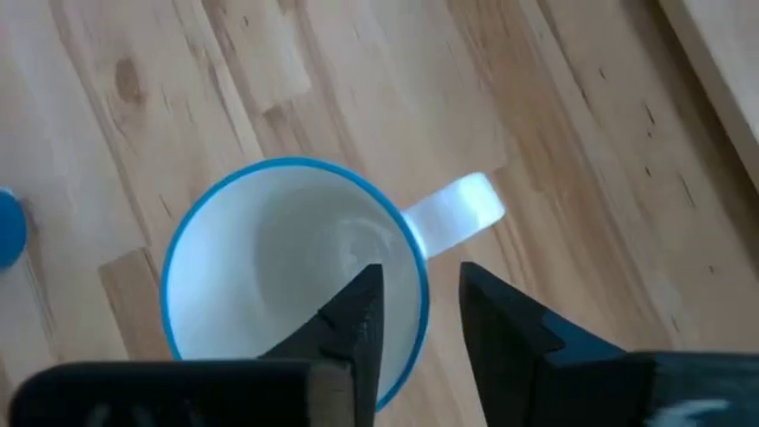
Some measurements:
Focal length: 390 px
How much does the wrist need to advance for the fingertips to be even with the blue-rimmed mug, in centimetres? Leave out the unit. -> 2.9
How far vertically does the white handle sit from the gripper's forward line, in the gripper's own frame, in centimetres? -> up by 1.5
The gripper must shift which way to line up with the white handle, left or right? -> right
If you want to line up with the blue-rimmed mug, is it a left or a right move? -> left
how far till the fingertips are even with the white handle
I need it in centimetres. Leave out the unit. -> 1.6
